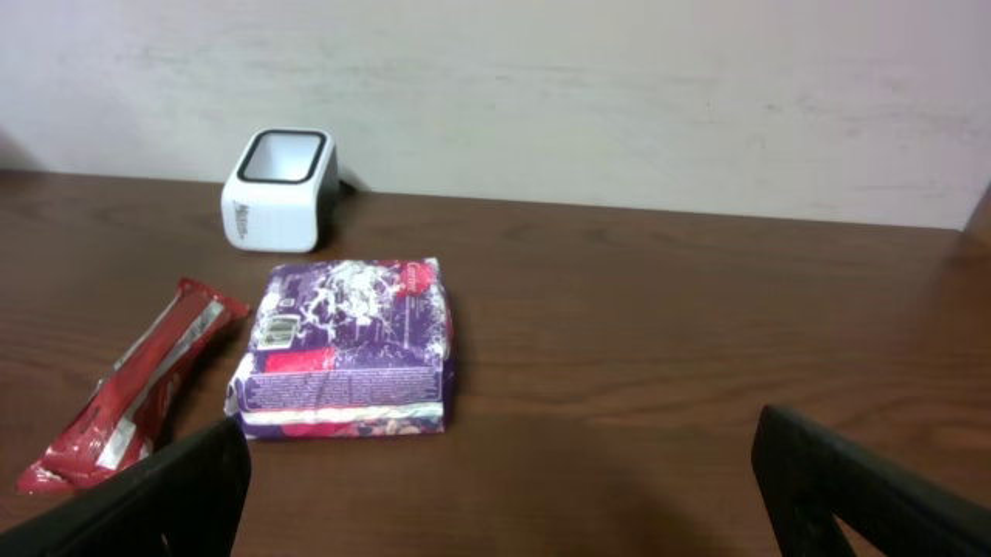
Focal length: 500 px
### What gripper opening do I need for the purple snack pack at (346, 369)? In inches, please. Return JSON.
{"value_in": 4.4}

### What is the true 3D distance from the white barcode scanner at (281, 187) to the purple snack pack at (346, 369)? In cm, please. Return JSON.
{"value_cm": 25.2}

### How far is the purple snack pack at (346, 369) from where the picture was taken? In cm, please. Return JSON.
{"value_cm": 27.0}

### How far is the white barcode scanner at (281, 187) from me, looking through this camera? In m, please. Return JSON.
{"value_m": 0.455}

